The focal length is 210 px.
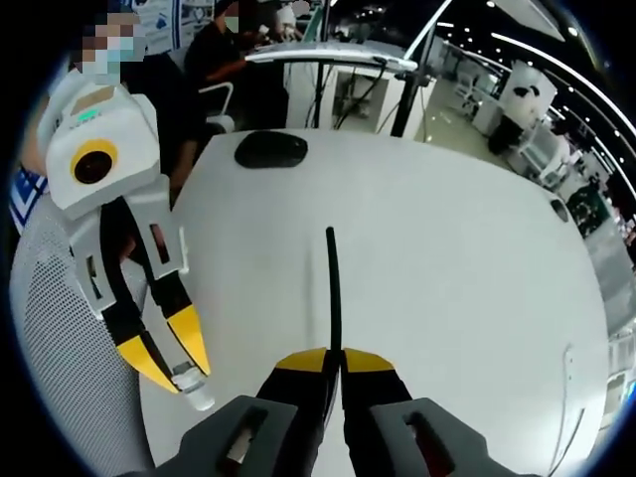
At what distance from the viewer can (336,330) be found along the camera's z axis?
117 mm

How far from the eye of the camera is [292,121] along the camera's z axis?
4.385ft

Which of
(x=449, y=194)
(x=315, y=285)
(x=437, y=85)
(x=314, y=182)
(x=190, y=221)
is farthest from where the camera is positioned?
(x=437, y=85)

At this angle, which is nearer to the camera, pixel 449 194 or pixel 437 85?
pixel 449 194

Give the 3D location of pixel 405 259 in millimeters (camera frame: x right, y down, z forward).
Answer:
(79, 13, 202)

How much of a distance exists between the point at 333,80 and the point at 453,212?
4.563 feet

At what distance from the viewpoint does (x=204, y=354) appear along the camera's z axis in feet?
0.340

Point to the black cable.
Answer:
(333, 287)

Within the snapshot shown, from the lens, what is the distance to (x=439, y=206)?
0.252 m

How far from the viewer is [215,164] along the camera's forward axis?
0.830 feet

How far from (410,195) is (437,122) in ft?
10.296

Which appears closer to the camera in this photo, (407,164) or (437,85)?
(407,164)

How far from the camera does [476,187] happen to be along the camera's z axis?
299 mm

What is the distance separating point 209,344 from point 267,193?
0.170m

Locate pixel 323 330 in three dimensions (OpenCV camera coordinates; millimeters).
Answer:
(-3, 66, 159)

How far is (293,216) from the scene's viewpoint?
21.6 cm

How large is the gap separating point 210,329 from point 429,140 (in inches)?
99.94

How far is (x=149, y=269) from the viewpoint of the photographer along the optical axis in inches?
3.64
